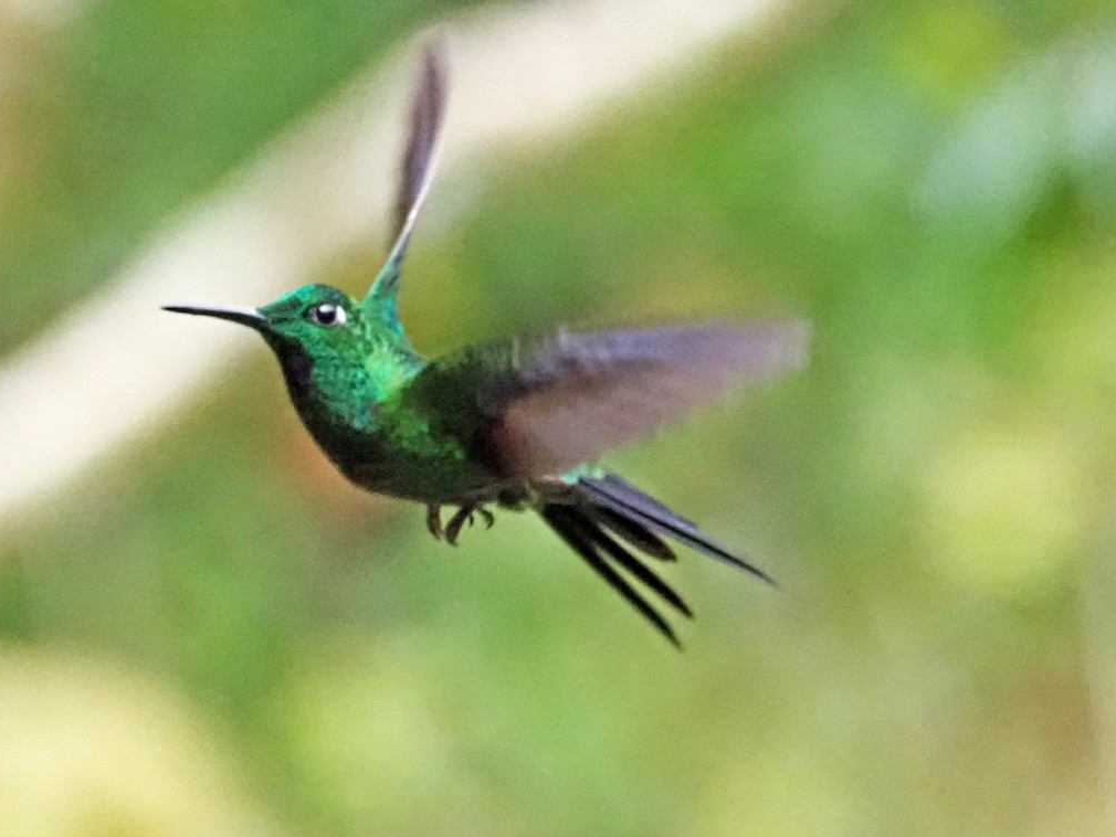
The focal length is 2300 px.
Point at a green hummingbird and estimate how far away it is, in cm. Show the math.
Position in the image: (504, 400)
Edge pixels: (169, 305), (769, 581)
Size in the image = sqrt((769 - 169)^2 + (581 - 305)^2) = 660 px
True size: about 11.5 cm
Depth = focal length * true size / size in the image = 2300 * 11.5 / 660 = 40.1 cm
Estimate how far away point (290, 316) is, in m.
0.403
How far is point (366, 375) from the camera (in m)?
0.413
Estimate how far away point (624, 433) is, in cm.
36.2
